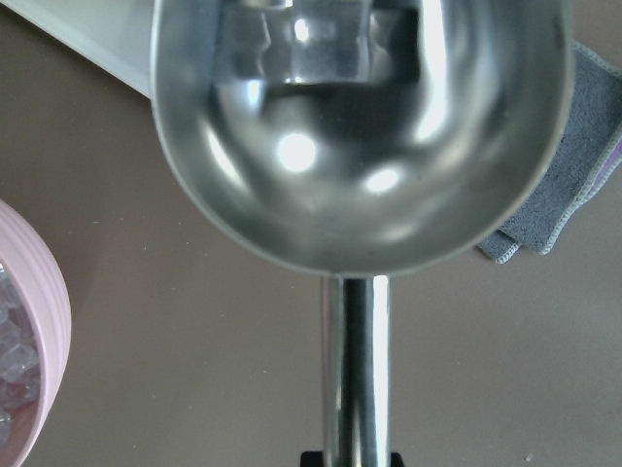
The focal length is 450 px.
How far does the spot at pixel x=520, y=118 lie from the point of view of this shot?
around 132 millimeters

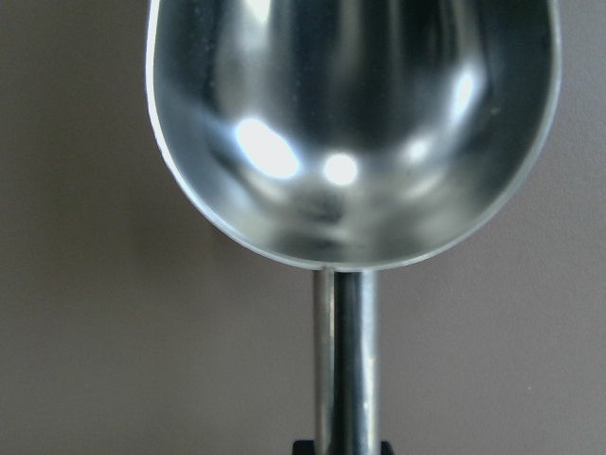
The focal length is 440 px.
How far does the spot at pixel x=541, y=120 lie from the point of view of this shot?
around 125 millimeters

